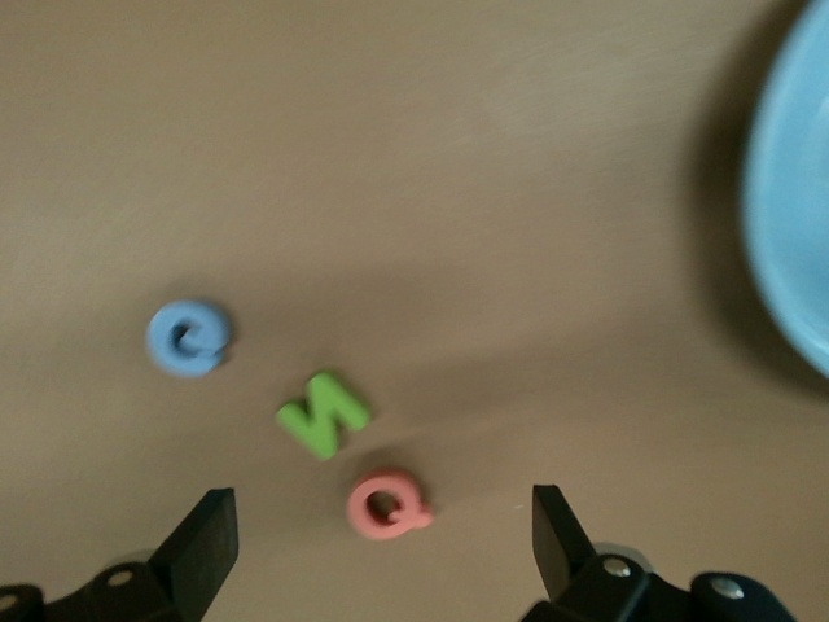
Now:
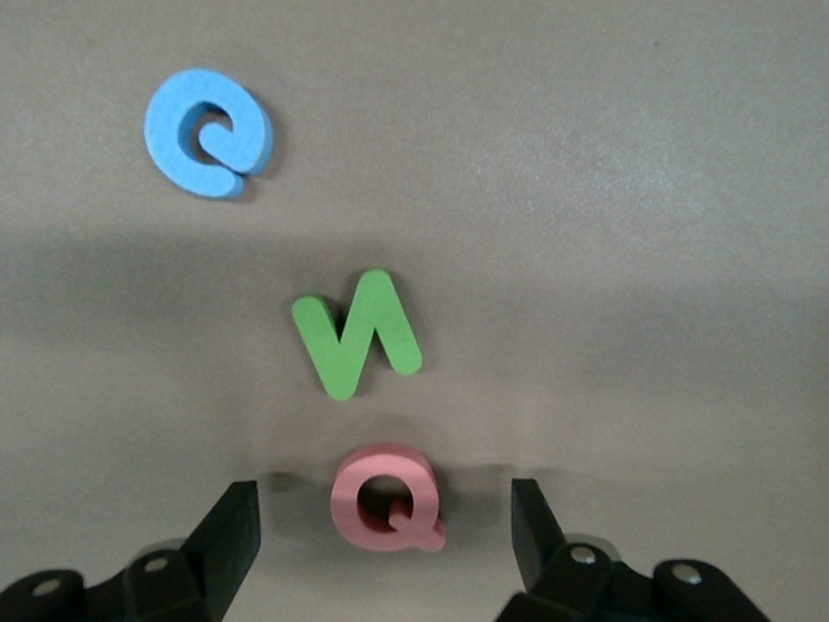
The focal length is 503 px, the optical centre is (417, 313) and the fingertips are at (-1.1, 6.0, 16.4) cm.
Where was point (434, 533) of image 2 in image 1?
[423, 513]
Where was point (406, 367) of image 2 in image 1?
[359, 422]
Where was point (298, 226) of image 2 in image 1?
[265, 368]
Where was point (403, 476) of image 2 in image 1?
[389, 487]
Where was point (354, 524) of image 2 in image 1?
[369, 526]
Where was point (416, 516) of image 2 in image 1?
[407, 508]
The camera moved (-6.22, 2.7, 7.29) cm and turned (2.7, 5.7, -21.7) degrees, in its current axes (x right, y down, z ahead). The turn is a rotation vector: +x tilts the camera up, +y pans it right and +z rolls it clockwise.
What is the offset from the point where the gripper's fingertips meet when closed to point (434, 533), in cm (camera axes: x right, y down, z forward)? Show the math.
Match in image 1: (423, 513)
Lens distortion: small
Corrected for the turn = (423, 513) rotated by (-2.7, -5.7, 21.7) degrees = (292, 521)
Shift in x = 292 - 434 = -142 px
Pixels from centre = 292 - 417 = -125 px
Depth = (focal length × move right - pixels from centre × move ahead) / shift = (503 × (-6.22) - (-125) × 7.29) / (-142) = (-3128.66 - (-911.25)) / (-142) = -2217.41 / (-142) = 15.6 cm
Right of the camera = (x - centre x) × depth / focal length = (434 - 417) × 15.6 / 503 = 0.5 cm
Down from the camera = (y - centre y) × depth / focal length = (533 - 313) × 15.6 / 503 = 6.8 cm
From the fingertips = (right, down, depth) - fingertips = (0.5, 6.8, 15.6) - (-1.1, 6.0, 16.4) = (1.6, 0.8, -0.8) cm
Between the fingers? yes
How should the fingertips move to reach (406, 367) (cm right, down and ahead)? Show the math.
Match in image 1: (359, 422)
Lens distortion: small
Corrected for the turn = (359, 422) rotated by (-2.7, -5.7, 21.7) degrees = (266, 409)
Shift in x = 266 - 406 = -140 px
Pixels from centre = 266 - 417 = -151 px
Depth = (focal length × move right - pixels from centre × move ahead) / shift = (503 × (-6.22) - (-151) × 7.29) / (-140) = (-3128.66 - (-1100.79)) / (-140) = -2027.87 / (-140) = 14.5 cm
Right of the camera = (x - centre x) × depth / focal length = (406 - 417) × 14.5 / 503 = -0.3 cm
Down from the camera = (y - centre y) × depth / focal length = (367 - 313) × 14.5 / 503 = 1.6 cm
From the fingertips = (right, down, depth) - fingertips = (-0.3, 1.6, 14.5) - (-1.1, 6.0, 16.4) = (0.8, -4.4, -1.9) cm
Between the fingers? no
